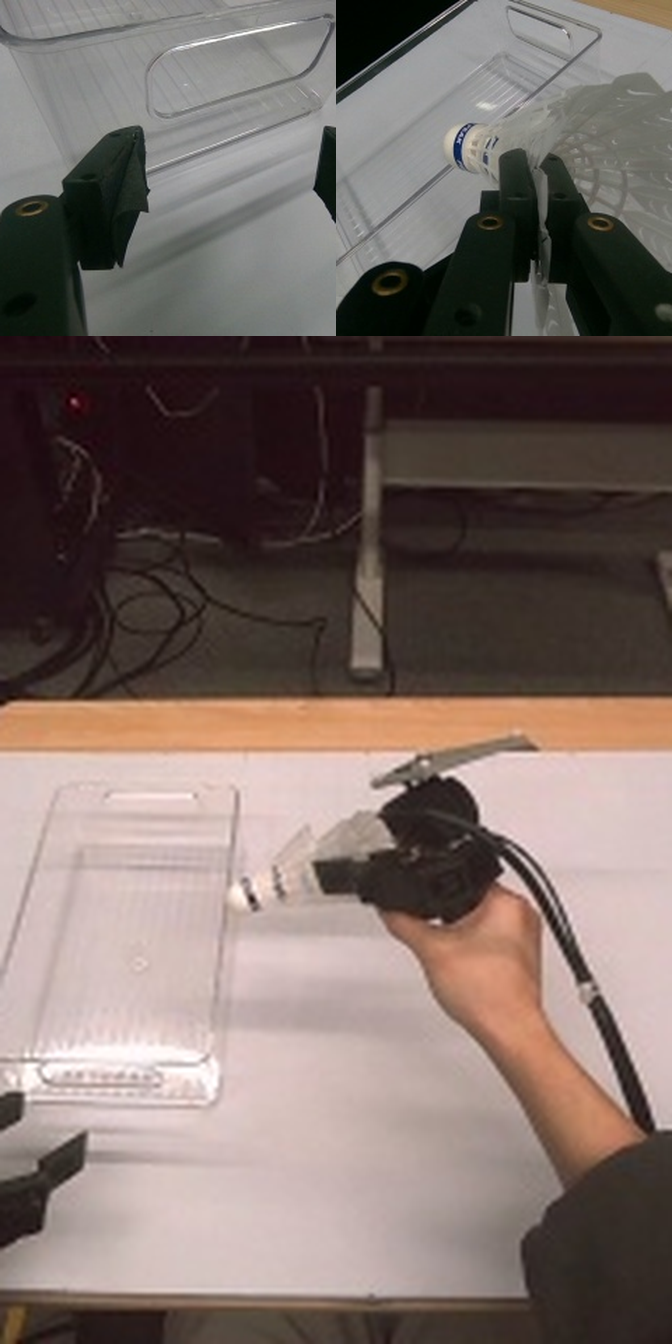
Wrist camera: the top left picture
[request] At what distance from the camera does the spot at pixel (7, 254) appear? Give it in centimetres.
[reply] 6.5 centimetres.
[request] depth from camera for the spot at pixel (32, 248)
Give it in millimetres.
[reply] 66 millimetres.
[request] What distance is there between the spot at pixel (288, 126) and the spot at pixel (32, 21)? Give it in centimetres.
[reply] 18.5 centimetres.
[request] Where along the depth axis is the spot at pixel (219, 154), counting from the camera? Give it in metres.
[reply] 0.162 metres.
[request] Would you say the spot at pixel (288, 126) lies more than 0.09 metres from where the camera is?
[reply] Yes.
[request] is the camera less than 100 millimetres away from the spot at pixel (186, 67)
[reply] No.
